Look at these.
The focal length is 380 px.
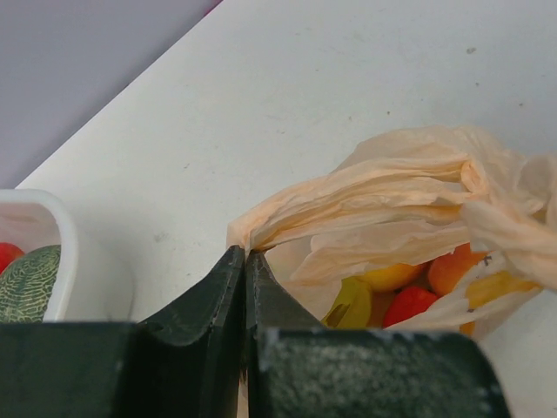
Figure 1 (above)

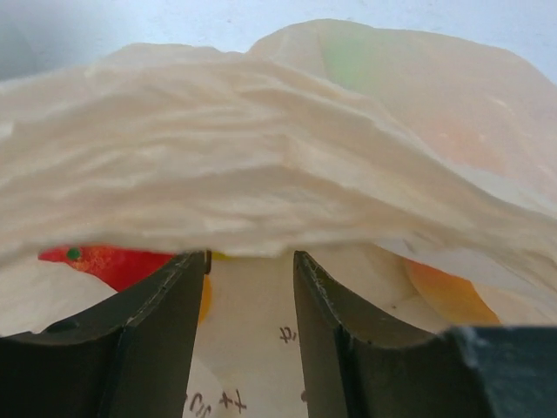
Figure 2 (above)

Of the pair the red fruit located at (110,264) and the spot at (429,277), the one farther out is the spot at (429,277).
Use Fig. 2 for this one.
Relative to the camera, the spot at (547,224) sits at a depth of 20.1cm.
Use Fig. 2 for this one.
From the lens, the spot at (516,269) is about 20.4cm away.
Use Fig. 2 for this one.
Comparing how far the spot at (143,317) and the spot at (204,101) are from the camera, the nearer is the spot at (143,317).
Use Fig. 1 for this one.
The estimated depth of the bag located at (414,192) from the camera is 15.1cm.
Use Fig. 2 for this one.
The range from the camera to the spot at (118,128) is 21.7cm.
